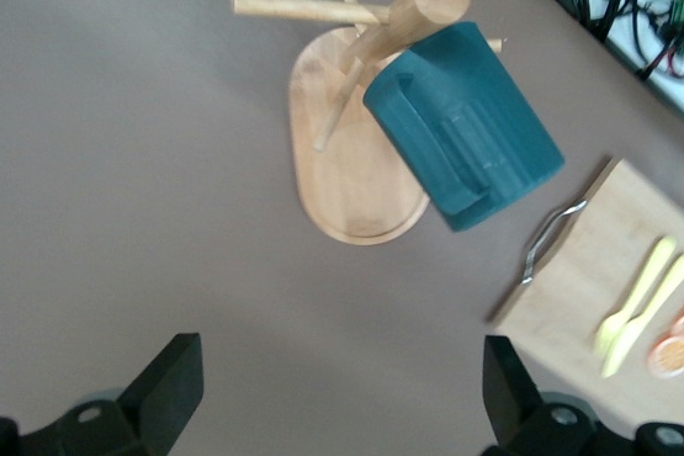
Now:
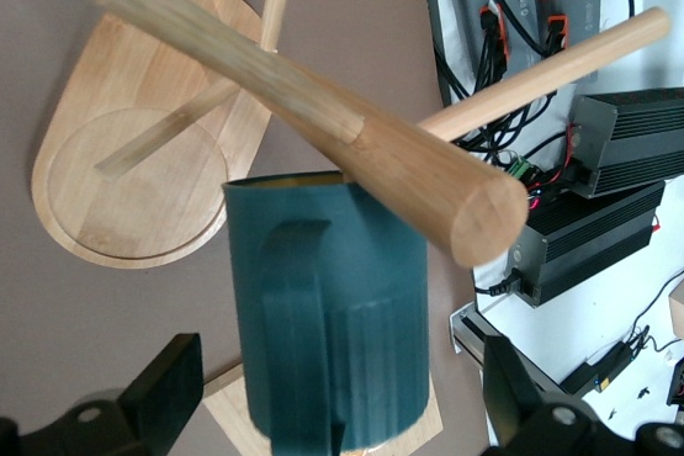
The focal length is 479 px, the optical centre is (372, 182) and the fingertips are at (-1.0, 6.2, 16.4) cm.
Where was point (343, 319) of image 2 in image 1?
[449, 122]
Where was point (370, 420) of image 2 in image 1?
[505, 177]
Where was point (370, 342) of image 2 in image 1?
[475, 129]
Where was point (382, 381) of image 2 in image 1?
[500, 151]
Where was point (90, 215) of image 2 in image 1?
[346, 213]
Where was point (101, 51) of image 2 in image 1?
[298, 107]
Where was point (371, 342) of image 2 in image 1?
[476, 129]
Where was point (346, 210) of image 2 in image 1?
[417, 62]
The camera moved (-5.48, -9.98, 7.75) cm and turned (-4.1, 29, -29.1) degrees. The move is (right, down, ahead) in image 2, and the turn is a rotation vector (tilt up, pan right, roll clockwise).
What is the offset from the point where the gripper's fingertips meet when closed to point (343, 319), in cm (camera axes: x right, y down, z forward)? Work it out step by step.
Match in image 1: (449, 122)
Lens distortion: small
With the camera's turn undone = (449, 122) rotated by (4.1, -29, 29.1) degrees = (240, 69)
Shift in y = 69 − 319 = -250 px
Pixels from centre = 69 − 182 = -113 px
Depth = (focal length × move down − pixels from centre × move ahead) / shift = (479 × (-9.98) − (-113) × 7.75) / (-250) = (-4780.42 − (-875.75)) / (-250) = -3904.67 / (-250) = 15.6 cm
Right of the camera = (x − centre x) × depth / focal length = (343 − 372) × 15.6 / 479 = -0.9 cm
Down from the camera = (y − centre y) × depth / focal length = (319 − 182) × 15.6 / 479 = 4.5 cm
From the fingertips = (right, down, depth) − fingertips = (-0.9, 4.5, 15.6) − (-1.0, 6.2, 16.4) = (0.1, -1.7, -0.8) cm
Would closing now pinch that exact spot? no
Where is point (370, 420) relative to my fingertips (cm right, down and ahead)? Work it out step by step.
Match in image 1: (505, 177)
Lens distortion: small
With the camera's turn undone = (505, 177) rotated by (4.1, -29, 29.1) degrees = (262, 147)
Shift in y = 147 − 420 = -273 px
Pixels from centre = 147 − 182 = -35 px
Depth = (focal length × move down − pixels from centre × move ahead) / shift = (479 × (-9.98) − (-35) × 7.75) / (-273) = (-4780.42 − (-271.25)) / (-273) = -4509.17 / (-273) = 16.5 cm
Right of the camera = (x − centre x) × depth / focal length = (370 − 372) × 16.5 / 479 = -0.1 cm
Down from the camera = (y − centre y) × depth / focal length = (420 − 182) × 16.5 / 479 = 8.2 cm
From the fingertips = (right, down, depth) − fingertips = (-0.1, 8.2, 16.5) − (-1.0, 6.2, 16.4) = (0.9, 2.0, 0.1) cm
Would closing now pinch that exact spot? no
